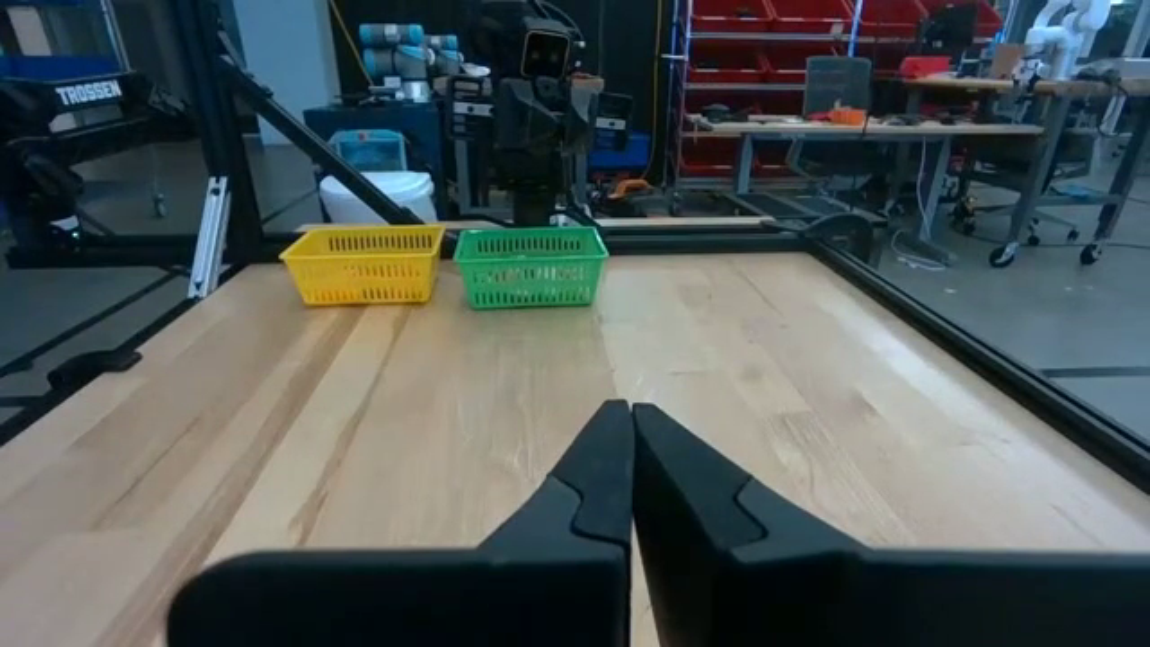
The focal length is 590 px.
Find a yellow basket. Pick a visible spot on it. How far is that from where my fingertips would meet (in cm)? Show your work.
Where the fingertips would meet: at (635, 426), depth ≈ 10.9 cm
Yellow basket: at (369, 263), depth ≈ 56.8 cm
Forward = object depth - fingertip depth = 56.8 - 10.9 = 45.9 cm
Right of the fingertips ≈ -21.5 cm
Down from the fingertips ≈ -8.1 cm
Straight-line distance = √(forward² + right² + down²) = √(45.9² + (-21.5)² + (-8.1)²) = 51.3 cm
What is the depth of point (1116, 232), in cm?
371.9
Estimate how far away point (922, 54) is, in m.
3.436
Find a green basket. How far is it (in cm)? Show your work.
Location: (529, 268)
Opposite edges: (461, 270), (601, 264)
Size in pixels = √((601 - 461)² + (270 - 264)²) = 140 px
Real size ≈ 13.6 cm
Distance = focal length × real size / size in pixels = 590 × 13.6 / 140 = 57.3 cm
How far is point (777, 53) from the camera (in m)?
3.791
